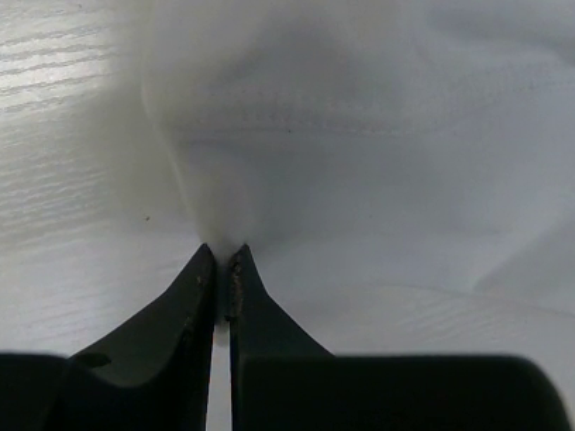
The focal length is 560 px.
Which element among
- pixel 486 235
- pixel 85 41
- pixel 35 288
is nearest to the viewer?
pixel 85 41

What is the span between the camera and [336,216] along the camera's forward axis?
18.1 cm

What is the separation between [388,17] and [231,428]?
0.478ft

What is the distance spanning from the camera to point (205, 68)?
0.509 feet

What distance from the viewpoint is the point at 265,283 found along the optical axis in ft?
0.611

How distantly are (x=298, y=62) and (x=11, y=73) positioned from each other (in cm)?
8.3

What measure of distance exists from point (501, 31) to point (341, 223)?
0.246 ft

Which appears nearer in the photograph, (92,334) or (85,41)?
(85,41)

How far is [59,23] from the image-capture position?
151 mm

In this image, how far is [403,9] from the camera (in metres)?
0.156

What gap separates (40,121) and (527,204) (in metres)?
0.163

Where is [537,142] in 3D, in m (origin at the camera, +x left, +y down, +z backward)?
(-0.083, -0.024, -0.188)

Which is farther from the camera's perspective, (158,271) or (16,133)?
(158,271)

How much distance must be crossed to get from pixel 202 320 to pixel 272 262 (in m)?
0.092

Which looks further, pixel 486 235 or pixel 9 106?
pixel 486 235

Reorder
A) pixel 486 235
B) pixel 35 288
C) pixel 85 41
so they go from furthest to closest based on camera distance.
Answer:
1. pixel 486 235
2. pixel 35 288
3. pixel 85 41

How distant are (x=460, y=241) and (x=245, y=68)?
96 mm

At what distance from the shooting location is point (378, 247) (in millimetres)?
191

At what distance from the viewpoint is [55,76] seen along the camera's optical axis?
0.512ft

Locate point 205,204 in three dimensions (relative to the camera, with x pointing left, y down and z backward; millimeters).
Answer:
(26, -3, -173)

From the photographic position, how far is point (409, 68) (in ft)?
0.538

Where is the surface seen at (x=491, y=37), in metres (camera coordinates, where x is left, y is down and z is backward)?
(-0.060, -0.053, -0.166)

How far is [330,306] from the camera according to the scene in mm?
200
